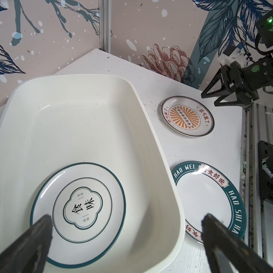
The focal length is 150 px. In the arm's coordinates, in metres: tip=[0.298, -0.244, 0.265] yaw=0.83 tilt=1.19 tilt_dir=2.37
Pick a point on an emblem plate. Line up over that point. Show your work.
Emblem plate: at (82, 205)
Spot straight below the gripper: (114, 258)
Error right in the image ≈ -0.069 m
Error up in the image ≈ 0.083 m
Image right, in the arm's axes = (cos(yaw), sin(yaw)) = (cos(0.83), sin(0.83)) = (0.675, 0.738)
Image up, in the arm's axes = (-sin(yaw), cos(yaw)) = (-0.738, 0.675)
Move = error right × image right + error up × image up = -0.069 × (0.675, 0.738) + 0.083 × (-0.738, 0.675) = (-0.108, 0.005) m
New position = tip + move = (0.298, -0.244) + (-0.108, 0.005) = (0.190, -0.239) m
Length of the move = √((-0.108)² + 0.005²) = 0.108 m
Lined up before the move (within 0.02 m)? 0.108 ≥ 0.02, so no
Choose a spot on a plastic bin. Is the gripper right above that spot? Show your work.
Plastic bin: at (74, 78)
Spot straight below the gripper: (114, 258)
Error right in the image ≈ -0.139 m
Error up in the image ≈ 0.397 m
Image right, in the arm's axes = (cos(yaw), sin(yaw)) = (cos(0.83), sin(0.83)) = (0.675, 0.738)
Image up, in the arm's axes = (-sin(yaw), cos(yaw)) = (-0.738, 0.675)
Move = error right × image right + error up × image up = -0.139 × (0.675, 0.738) + 0.397 × (-0.738, 0.675) = (-0.387, 0.165) m
New position = tip + move = (0.298, -0.244) + (-0.387, 0.165) = (-0.089, -0.079) m
Length of the move = √((-0.387)² + 0.165²) = 0.421 m
Lined up (within 0.02 m)? 0.421 ≥ 0.02, so no
